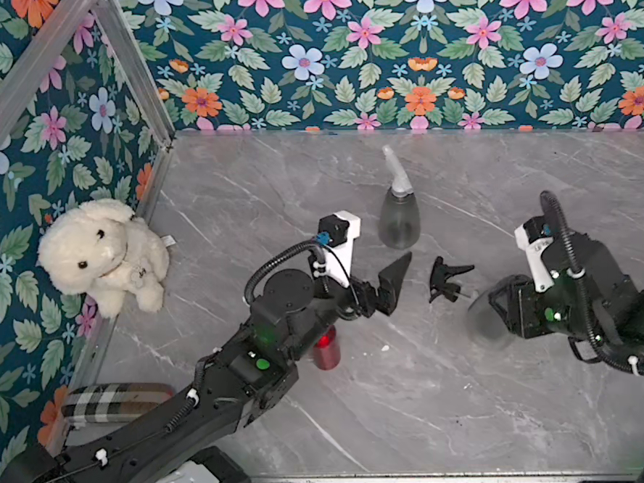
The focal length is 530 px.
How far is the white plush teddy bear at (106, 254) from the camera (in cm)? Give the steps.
Physical size ≈ 21.6 cm
Edges: (51, 219), (162, 290)
Size in the image = √((162 - 51)² + (290 - 219)²) = 132 px
Depth = focal length · physical size / size in the image = 530 · 21.6 / 132 = 86.7 cm
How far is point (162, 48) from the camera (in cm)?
109.6
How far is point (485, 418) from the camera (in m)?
0.840
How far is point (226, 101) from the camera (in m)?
1.197
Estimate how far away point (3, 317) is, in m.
0.776
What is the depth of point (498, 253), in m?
1.033
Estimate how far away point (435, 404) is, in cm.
85.7
